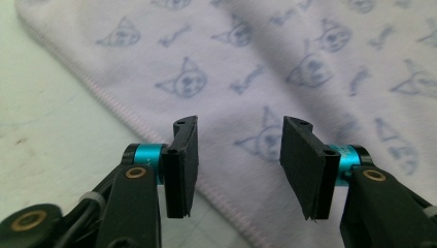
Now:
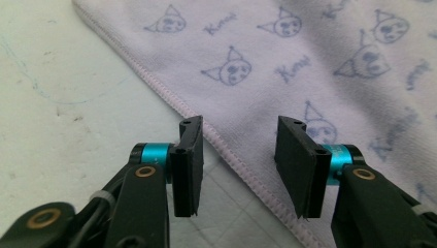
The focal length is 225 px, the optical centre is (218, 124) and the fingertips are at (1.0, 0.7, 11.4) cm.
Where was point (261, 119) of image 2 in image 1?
[218, 130]
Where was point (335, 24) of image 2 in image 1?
[282, 34]
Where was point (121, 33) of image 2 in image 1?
[72, 48]
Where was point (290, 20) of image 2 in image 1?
[243, 29]
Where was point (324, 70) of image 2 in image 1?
[277, 77]
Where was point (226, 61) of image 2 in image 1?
[180, 73]
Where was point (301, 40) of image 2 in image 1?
[254, 49]
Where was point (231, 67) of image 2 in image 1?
[186, 79]
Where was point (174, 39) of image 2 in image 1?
[128, 53]
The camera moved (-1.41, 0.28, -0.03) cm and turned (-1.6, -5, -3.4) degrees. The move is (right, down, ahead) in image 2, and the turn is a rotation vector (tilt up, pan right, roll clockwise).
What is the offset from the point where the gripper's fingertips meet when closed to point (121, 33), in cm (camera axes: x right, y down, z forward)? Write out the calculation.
Match in image 1: (72, 48)
Lens distortion: small
Corrected for the turn = (72, 48) rotated by (1.6, 5, 3.4) degrees = (102, 37)
Parallax in x = 102 - 121 = -19 px
Pixels from centre = 102 - 218 = -116 px
Depth = (focal length * move right - pixels from centre * move ahead) / parallax = (225 * (-1.41) - (-116) * (-0.03)) / (-19) = (-317.25 - 3.48) / (-19) = -320.73 / (-19) = 16.9 cm
Right of the camera = (x - centre x) * depth / focal length = (121 - 218) * 16.9 / 225 = -7.3 cm
Down from the camera = (y - centre y) * depth / focal length = (33 - 124) * 16.9 / 225 = -6.8 cm
Offset = (right, down, depth) - fingertips = (-7.3, -6.8, 16.9) - (1.0, 0.7, 11.4) = (-8.3, -7.5, 5.5) cm
Between the fingers? no
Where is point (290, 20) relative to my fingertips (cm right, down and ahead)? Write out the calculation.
Match in image 1: (243, 29)
Lens distortion: small
Corrected for the turn = (243, 29) rotated by (1.6, 5, 3.4) degrees = (270, 22)
Parallax in x = 270 - 290 = -20 px
Pixels from centre = 270 - 218 = 52 px
Depth = (focal length * move right - pixels from centre * move ahead) / parallax = (225 * (-1.41) - 52 * (-0.03)) / (-20) = (-317.25 - (-1.56)) / (-20) = -315.69 / (-20) = 15.8 cm
Right of the camera = (x - centre x) * depth / focal length = (290 - 218) * 15.8 / 225 = 5.1 cm
Down from the camera = (y - centre y) * depth / focal length = (20 - 124) * 15.8 / 225 = -7.3 cm
Offset = (right, down, depth) - fingertips = (5.1, -7.3, 15.8) - (1.0, 0.7, 11.4) = (4.1, -8.0, 4.4) cm
Between the fingers? no
